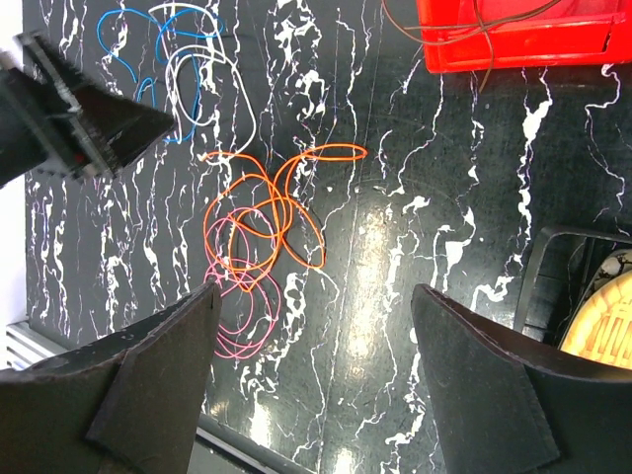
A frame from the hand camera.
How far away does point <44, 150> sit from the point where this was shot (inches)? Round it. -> I'd estimate 10 in.
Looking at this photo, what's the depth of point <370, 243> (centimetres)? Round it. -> It's 34 cm away.
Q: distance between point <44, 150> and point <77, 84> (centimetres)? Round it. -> Approximately 5 cm.
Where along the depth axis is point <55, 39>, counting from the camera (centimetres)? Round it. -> Around 54 cm.
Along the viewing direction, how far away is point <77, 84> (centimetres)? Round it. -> Maybe 25 cm.
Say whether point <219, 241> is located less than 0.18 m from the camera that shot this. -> no
